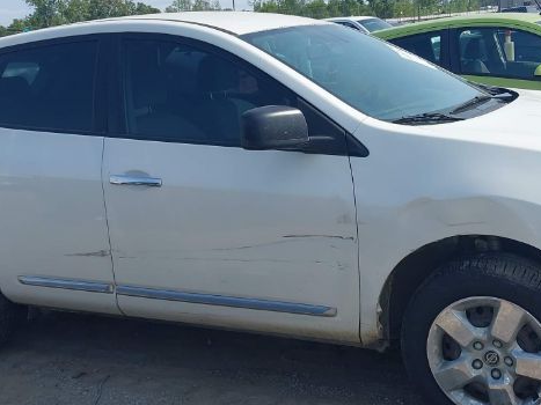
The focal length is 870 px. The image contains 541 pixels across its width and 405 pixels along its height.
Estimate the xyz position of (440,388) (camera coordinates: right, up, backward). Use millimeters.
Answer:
(704, -767, -3592)

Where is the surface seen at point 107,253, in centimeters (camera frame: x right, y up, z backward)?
(-80, -25, -428)

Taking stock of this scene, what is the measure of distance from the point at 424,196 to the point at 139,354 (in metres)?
2.14

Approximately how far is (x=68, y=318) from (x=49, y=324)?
134mm

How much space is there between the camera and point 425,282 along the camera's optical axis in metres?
3.56

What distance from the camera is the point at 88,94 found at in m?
4.41

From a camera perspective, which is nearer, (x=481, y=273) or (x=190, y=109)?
(x=481, y=273)

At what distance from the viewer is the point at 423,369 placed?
3.61 m

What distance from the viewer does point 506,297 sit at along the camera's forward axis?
3367 mm

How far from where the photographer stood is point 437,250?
3.59 metres

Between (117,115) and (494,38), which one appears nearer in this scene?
(117,115)

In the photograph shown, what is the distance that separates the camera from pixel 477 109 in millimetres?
4097

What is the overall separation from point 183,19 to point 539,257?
2209 millimetres

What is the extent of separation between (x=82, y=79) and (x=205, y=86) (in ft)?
2.41

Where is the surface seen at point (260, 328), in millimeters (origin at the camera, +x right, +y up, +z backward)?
(-47, -577, -4026)

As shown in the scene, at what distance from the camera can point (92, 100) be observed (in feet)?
14.4

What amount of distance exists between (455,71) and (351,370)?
12.2 ft

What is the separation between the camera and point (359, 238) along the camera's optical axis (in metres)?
3.61

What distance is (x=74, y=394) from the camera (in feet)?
14.5

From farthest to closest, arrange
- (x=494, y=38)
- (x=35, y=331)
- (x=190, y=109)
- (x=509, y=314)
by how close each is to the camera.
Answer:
(x=494, y=38) > (x=35, y=331) > (x=190, y=109) > (x=509, y=314)

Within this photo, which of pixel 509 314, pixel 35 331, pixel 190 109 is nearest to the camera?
pixel 509 314

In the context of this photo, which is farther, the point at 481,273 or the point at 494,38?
the point at 494,38

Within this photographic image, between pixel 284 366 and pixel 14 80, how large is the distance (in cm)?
211
